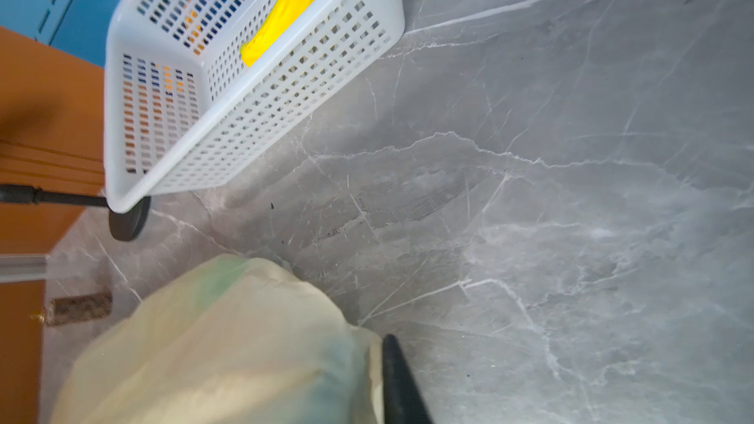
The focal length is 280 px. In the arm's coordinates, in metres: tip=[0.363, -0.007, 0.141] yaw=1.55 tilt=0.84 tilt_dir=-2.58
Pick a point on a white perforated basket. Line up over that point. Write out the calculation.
White perforated basket: pixel (190, 109)
Where the gripper would land: (454, 295)
Offset right in the picture ≈ -0.321 m
Offset up in the picture ≈ 0.202 m
Picture right, in the arm's axes = (cos(yaw), sin(yaw)) = (cos(1.55), sin(1.55)) = (0.021, 1.000)
Picture up, in the arm's axes = (-sin(yaw), cos(yaw)) = (-1.000, 0.021)
Move = offset right * picture right + offset up * picture up = -0.321 * (0.021, 1.000) + 0.202 * (-1.000, 0.021) = (-0.209, -0.317) m
Goal = tip + move = (0.363, -0.007) + (-0.209, -0.317) = (0.154, -0.324) m
Distance to move = sqrt((-0.209)^2 + (-0.317)^2) = 0.380 m
Lined up to begin with (within 0.02 m)? 0.380 >= 0.02, so no
